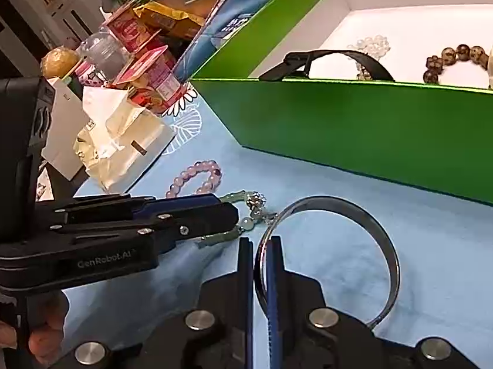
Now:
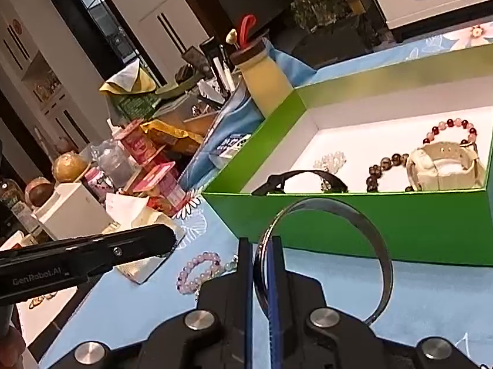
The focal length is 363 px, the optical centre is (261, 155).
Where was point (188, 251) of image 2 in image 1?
[180, 158]
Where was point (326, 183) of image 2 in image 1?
[363, 70]
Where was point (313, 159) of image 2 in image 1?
[346, 43]
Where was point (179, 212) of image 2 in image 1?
[171, 108]
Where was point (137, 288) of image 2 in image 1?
hidden
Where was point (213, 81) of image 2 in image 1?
out of view
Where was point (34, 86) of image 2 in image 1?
out of view
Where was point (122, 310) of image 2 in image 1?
hidden
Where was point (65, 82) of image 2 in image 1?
out of view
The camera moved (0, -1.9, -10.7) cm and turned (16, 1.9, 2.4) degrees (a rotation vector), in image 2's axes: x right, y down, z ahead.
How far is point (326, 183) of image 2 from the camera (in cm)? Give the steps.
Match in image 1: (363, 70)
Lens distortion: too large to triangulate
Depth ≈ 37.1 cm
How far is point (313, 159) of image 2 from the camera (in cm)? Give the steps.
Match in image 1: (346, 43)
Lens distortion: too large to triangulate
Depth ≈ 44.8 cm
